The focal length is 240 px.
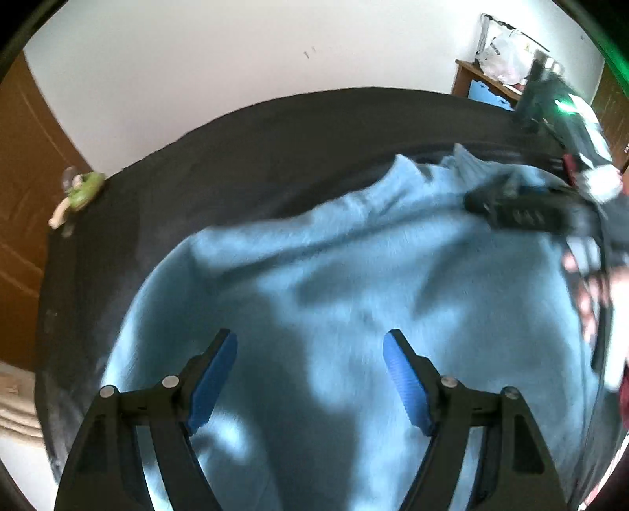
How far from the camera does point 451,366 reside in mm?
129

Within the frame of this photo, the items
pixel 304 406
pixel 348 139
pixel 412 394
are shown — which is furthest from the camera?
pixel 348 139

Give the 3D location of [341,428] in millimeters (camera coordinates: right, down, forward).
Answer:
(19, 95, 119)

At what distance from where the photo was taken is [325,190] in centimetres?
20.5

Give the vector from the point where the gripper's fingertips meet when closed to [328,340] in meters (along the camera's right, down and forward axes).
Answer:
(0.012, 0.010, 0.013)

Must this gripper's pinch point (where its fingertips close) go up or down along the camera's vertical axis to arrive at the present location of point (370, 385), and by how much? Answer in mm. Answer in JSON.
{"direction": "down", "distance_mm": 35}

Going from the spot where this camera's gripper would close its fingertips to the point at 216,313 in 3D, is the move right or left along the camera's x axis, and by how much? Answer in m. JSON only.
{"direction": "left", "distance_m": 0.064}

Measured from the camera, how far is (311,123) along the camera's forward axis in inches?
10.06

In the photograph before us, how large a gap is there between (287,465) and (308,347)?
3.09 inches

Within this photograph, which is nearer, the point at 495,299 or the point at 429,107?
the point at 495,299

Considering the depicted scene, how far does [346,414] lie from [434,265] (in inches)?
4.59

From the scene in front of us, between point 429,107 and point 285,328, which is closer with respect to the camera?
point 285,328

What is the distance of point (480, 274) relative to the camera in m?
0.153

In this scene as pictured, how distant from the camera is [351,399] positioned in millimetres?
127

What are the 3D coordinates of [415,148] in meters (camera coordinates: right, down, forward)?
(0.115, -0.128, 0.222)

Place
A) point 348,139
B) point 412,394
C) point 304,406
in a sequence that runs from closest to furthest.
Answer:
point 412,394 → point 304,406 → point 348,139

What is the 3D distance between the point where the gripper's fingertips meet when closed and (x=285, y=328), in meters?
0.024

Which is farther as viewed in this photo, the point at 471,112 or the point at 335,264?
the point at 471,112

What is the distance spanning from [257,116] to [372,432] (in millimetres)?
355

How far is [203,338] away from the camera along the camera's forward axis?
148 mm

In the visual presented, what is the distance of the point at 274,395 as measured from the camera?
131 mm

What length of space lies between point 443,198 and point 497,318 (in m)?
0.103

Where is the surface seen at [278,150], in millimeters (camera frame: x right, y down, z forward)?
(-33, -125, 237)

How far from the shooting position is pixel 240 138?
0.257 metres

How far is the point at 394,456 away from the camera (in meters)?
0.107

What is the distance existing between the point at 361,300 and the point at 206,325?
0.347 ft

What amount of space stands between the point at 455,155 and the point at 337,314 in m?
0.179
